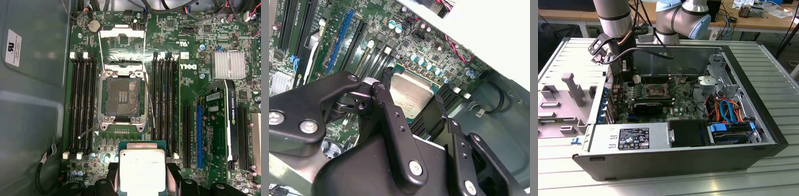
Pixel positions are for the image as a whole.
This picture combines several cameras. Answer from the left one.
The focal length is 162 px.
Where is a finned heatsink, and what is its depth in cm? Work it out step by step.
Pixel: (228, 64)
Edges: (212, 65), (245, 64)
Size in the image = sqrt((245 - 212)^2 + (65 - 64)^2) = 33 px
True size: about 4.8 cm
Distance from the camera = focal length * true size / size in the image = 162 * 4.8 / 33 = 23.6 cm
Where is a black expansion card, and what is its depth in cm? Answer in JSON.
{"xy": [228, 118], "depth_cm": 17.2}
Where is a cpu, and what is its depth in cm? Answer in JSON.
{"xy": [140, 168], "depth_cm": 14.0}
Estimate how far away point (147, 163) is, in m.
0.140
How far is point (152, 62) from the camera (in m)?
0.250
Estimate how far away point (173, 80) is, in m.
0.244
